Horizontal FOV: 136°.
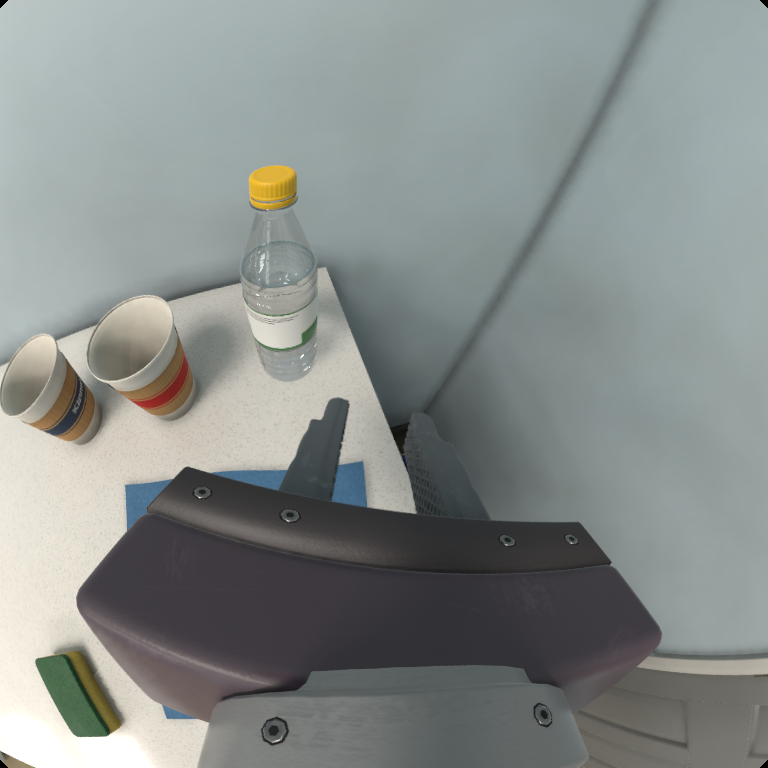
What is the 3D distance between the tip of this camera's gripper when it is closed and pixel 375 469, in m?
0.14

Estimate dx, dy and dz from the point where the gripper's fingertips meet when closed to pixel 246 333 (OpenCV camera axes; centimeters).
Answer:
(-15.9, -8.4, 17.4)

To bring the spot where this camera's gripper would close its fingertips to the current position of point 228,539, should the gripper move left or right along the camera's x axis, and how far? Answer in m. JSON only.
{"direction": "left", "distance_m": 0.025}

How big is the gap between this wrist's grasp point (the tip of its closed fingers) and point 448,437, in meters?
0.94

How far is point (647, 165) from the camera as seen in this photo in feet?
0.89

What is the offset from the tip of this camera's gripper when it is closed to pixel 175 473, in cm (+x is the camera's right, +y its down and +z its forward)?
(-20.3, 6.5, 8.2)

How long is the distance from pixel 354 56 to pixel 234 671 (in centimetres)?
38.9

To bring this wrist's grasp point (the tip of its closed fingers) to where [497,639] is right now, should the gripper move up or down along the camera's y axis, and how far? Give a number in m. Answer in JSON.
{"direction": "down", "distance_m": 0.018}

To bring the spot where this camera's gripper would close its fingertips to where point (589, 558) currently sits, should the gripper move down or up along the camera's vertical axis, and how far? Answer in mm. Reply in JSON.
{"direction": "down", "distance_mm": 20}

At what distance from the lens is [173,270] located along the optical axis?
33.6 cm

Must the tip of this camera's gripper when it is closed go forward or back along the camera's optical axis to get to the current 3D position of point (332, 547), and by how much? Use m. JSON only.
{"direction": "back", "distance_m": 0.127}

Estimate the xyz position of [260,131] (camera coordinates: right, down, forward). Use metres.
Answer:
(-0.124, -0.253, 0.238)

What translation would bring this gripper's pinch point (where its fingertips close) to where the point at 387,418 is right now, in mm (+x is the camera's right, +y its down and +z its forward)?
(16, 99, 958)

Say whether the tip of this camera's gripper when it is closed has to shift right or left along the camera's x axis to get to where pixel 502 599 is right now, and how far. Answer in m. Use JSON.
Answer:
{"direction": "right", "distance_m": 0.026}

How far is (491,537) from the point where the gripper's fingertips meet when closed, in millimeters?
121

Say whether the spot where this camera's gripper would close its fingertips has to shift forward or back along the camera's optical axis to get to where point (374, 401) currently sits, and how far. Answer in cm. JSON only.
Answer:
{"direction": "forward", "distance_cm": 16.0}

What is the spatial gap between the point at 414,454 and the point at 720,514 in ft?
1.72

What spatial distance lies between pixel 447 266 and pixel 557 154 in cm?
27.9

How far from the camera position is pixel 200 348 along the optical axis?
0.34 metres

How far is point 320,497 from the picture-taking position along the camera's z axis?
89mm
